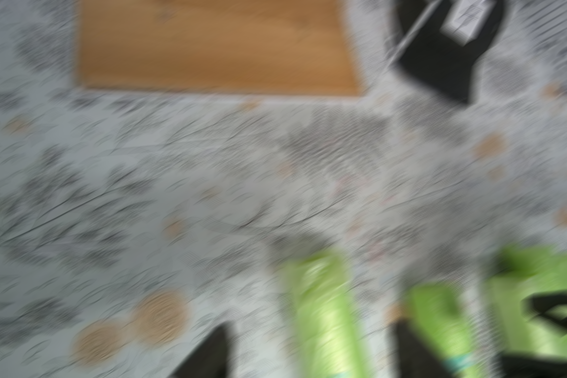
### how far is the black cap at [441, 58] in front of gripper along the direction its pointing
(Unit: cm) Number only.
34.5

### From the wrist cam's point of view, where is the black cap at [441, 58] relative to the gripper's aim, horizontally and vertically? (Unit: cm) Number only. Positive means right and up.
(20.0, 10.7)

